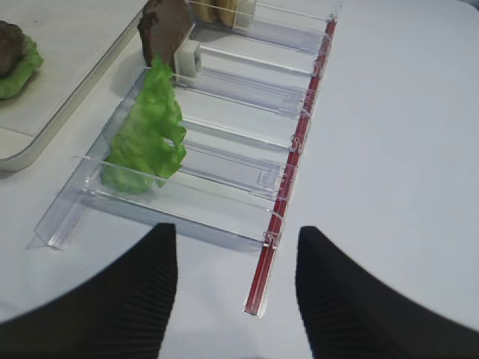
Question: What lateral offset separates the red strip from the gripper's fingertips, in metres?
Answer: right by 0.016

Question: Moving forward 0.1 meters along where it's aimed, does the hand stay short of the lettuce leaf located at (12, 84)?
Answer: yep

Question: In order to align with the lettuce leaf located at (12, 84), should the arm translate left or right?
Answer: left

Question: Along the approach direction, how far must the gripper still advance to reach the red strip, in metres? Leave out the unit.
Answer: 0.132

